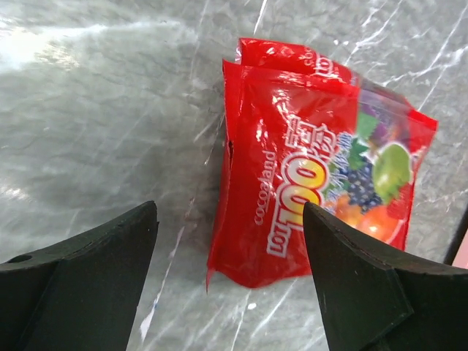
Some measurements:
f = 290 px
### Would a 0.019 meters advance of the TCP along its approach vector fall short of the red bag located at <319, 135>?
yes

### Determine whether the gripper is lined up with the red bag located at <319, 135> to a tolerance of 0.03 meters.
no

